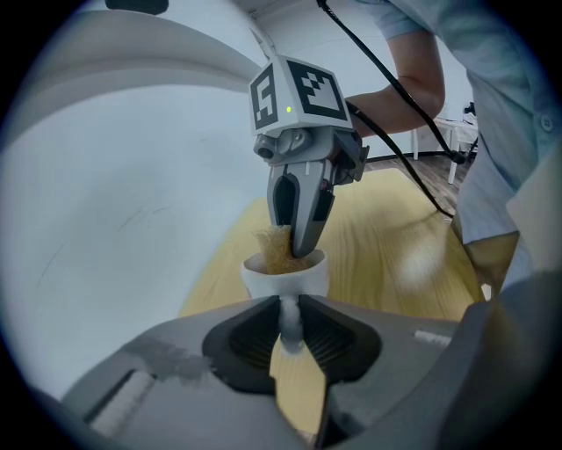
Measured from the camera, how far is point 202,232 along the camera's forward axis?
0.379 meters

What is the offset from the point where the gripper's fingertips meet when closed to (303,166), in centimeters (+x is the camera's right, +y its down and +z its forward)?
(1.3, -11.3, 1.4)

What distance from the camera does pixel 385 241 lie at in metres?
0.208

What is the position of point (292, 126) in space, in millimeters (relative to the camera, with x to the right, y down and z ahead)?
(8, -78, 89)

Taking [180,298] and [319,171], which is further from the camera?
[180,298]

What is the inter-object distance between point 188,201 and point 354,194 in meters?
0.486

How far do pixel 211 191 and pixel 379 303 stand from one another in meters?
0.527

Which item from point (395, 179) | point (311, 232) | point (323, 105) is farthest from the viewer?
point (395, 179)

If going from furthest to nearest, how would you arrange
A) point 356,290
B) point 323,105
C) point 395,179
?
point 395,179 → point 356,290 → point 323,105

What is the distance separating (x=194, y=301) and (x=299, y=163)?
38.2 cm

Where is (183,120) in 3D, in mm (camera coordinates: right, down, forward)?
(-332, -357, 317)

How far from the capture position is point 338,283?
7.63 inches

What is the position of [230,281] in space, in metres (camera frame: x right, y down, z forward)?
(-0.121, 0.129, 0.285)

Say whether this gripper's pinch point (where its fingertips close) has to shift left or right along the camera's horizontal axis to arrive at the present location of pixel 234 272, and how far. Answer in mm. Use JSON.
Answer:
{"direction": "left", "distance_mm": 123}

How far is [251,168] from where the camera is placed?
0.667 meters

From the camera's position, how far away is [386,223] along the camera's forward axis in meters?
0.234

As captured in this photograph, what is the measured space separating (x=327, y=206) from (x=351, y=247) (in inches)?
5.80

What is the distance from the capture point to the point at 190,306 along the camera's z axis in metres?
0.267

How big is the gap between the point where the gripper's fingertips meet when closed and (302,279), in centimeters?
1.2

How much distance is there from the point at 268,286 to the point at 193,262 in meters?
0.332

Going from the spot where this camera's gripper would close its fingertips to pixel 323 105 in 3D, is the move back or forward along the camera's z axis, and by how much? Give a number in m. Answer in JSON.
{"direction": "back", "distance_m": 0.027}

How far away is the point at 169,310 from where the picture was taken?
0.240 meters

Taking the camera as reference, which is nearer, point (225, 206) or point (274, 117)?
point (274, 117)

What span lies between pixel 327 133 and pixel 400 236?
23.0cm

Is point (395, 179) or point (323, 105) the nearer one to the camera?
point (323, 105)

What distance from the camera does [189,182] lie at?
34.9cm

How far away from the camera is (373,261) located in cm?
19.3
